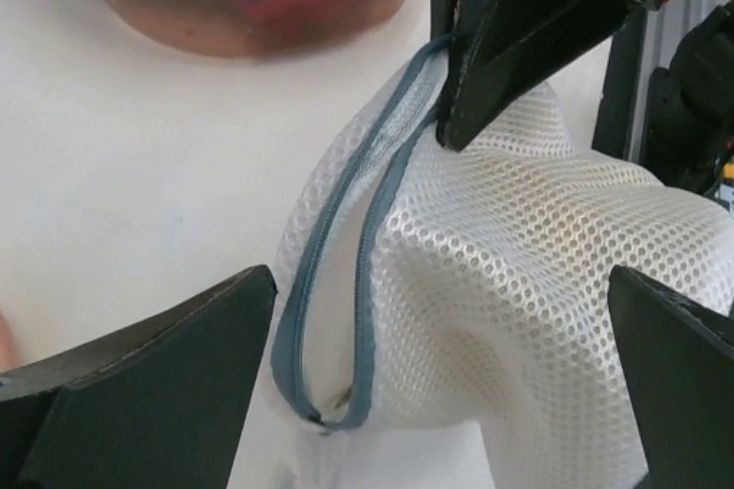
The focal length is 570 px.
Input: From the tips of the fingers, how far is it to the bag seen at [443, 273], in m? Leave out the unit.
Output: 0.026
